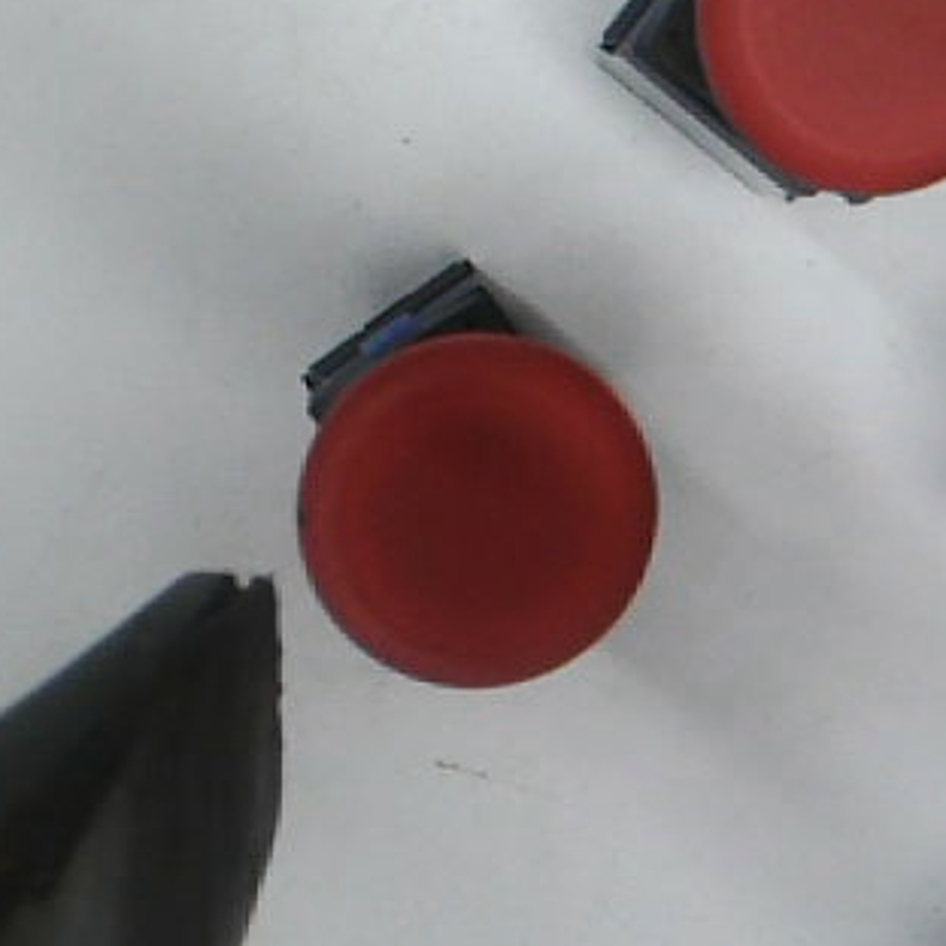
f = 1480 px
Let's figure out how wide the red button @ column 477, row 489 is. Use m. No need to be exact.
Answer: 0.04 metres.
